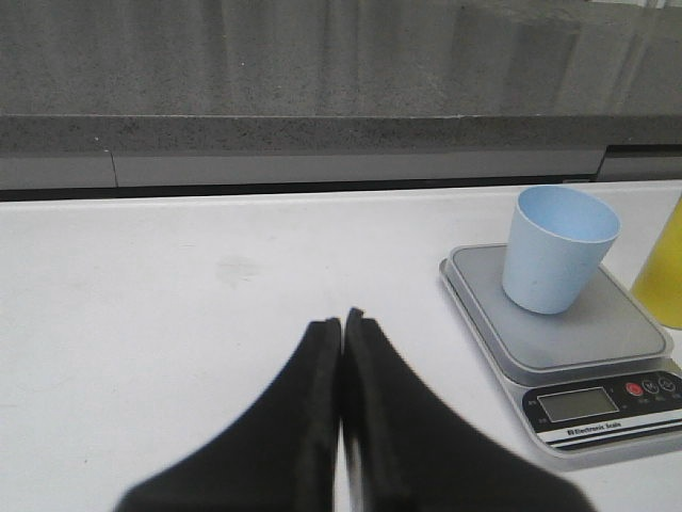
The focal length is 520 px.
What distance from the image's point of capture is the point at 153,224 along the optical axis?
0.538m

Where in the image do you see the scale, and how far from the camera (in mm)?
(597,341), 398 mm

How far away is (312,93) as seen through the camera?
0.598 meters

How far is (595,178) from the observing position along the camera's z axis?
2.271ft

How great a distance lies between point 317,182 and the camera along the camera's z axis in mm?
614

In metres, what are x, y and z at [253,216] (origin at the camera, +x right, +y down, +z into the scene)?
(-0.096, -0.018, 0.563)

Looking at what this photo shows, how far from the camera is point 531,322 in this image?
1.338 feet

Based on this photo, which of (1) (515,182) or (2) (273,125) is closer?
(2) (273,125)

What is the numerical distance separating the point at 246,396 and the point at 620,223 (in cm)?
29.4

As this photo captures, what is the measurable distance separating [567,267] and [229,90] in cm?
40.1

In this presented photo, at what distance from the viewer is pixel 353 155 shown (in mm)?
598

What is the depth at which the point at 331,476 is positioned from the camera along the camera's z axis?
81 mm

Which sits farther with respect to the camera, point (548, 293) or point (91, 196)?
point (91, 196)

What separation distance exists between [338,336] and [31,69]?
62.0 centimetres

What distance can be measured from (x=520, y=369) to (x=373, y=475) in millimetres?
335

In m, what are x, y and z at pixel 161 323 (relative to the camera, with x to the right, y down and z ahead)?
(-0.148, 0.075, 0.429)

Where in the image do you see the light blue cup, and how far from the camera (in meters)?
(557, 262), 0.377 meters

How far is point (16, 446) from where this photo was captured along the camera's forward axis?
0.336m

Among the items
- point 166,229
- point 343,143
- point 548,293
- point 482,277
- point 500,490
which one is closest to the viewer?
point 500,490
